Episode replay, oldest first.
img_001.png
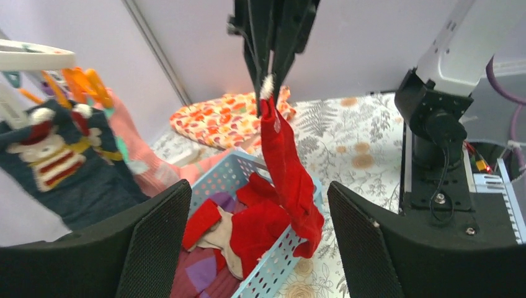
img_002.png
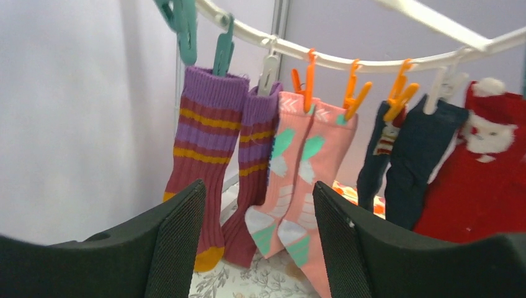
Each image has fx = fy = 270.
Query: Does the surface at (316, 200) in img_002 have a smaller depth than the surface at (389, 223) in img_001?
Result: No
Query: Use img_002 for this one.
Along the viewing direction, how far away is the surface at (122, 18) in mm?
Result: 334 millimetres
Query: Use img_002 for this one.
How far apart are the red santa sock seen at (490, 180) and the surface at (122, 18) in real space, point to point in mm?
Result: 473 millimetres
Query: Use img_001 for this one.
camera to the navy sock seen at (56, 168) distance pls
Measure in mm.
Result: 265 millimetres
